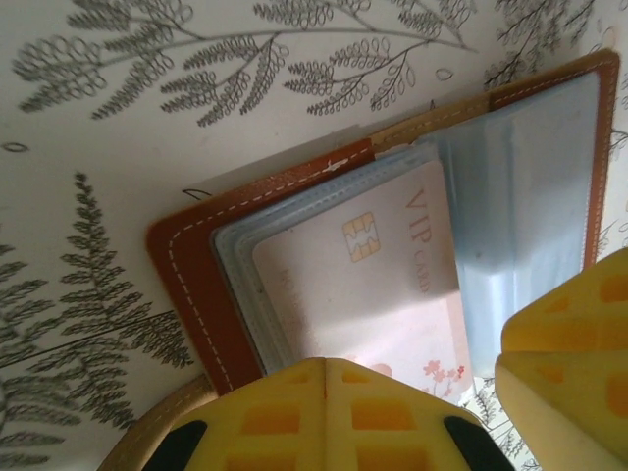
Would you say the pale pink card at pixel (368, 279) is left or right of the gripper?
Right
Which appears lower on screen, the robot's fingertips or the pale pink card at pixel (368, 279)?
The robot's fingertips
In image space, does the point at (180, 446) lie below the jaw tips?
Yes
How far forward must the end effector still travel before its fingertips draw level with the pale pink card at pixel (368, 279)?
1.4 cm
